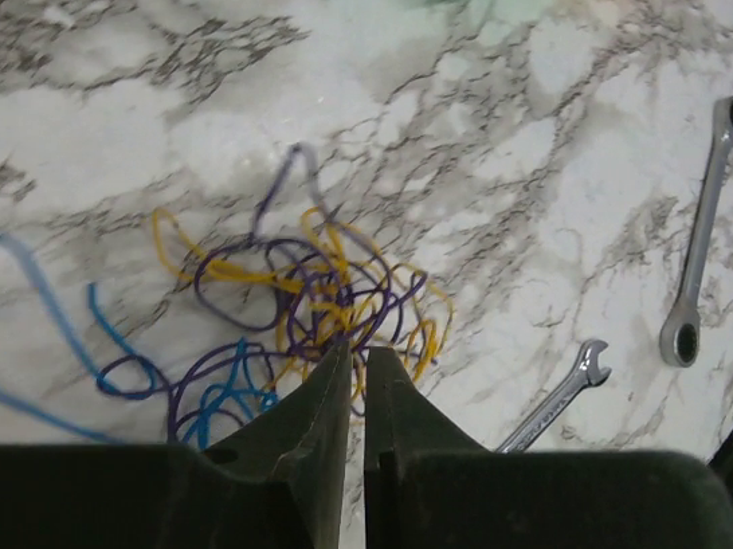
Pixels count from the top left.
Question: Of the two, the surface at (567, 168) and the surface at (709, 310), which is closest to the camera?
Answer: The surface at (567, 168).

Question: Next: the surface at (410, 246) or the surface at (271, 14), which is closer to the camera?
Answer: The surface at (271, 14).

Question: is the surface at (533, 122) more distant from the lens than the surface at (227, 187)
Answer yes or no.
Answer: Yes.

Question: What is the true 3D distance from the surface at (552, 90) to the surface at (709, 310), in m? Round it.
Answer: 0.24 m.

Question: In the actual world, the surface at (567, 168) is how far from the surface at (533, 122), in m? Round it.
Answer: 0.04 m.

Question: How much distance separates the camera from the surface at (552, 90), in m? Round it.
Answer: 0.31 m.

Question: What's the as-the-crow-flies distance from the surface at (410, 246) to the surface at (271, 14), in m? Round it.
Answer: 0.12 m.

